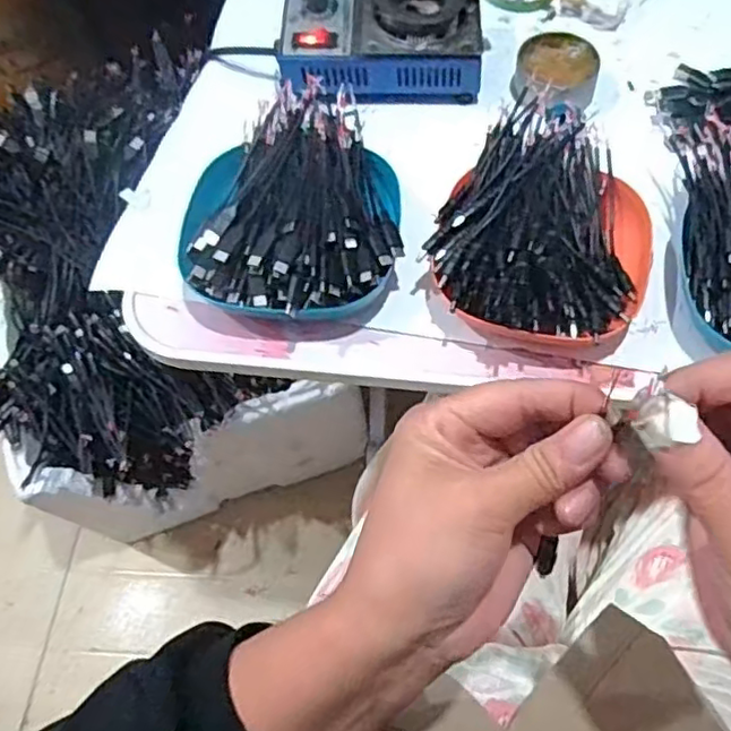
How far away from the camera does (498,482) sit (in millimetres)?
238

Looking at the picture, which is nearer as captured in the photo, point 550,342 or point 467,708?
point 467,708

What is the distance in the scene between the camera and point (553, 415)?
24.9 cm

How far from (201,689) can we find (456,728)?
13.6cm

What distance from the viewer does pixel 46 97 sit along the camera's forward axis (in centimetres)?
85.9

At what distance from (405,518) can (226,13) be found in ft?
1.748

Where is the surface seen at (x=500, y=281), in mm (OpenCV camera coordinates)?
(82, -50, 414)

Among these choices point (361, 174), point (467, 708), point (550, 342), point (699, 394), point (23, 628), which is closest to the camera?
point (699, 394)

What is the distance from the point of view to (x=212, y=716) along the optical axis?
0.972 feet

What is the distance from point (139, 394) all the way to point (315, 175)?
40.0cm

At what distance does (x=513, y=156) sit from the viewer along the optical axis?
0.455 meters

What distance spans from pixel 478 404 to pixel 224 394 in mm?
539

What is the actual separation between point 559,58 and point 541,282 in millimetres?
228

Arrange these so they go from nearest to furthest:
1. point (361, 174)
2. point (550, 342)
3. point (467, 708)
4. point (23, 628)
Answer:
point (467, 708)
point (550, 342)
point (361, 174)
point (23, 628)

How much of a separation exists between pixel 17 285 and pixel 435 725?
28.83 inches

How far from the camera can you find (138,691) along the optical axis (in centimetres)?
30.4

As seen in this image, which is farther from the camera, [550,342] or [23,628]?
[23,628]

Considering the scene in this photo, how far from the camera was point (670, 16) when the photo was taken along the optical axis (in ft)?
1.865

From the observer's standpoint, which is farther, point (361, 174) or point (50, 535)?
point (50, 535)

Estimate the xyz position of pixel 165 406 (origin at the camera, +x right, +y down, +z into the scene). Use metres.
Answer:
(-0.210, 0.046, 0.799)

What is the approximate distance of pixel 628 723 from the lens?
0.340 m

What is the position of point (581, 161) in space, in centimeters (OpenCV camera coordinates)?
(14.7, -13.8, 46.1)

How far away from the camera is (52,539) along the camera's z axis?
96.2cm
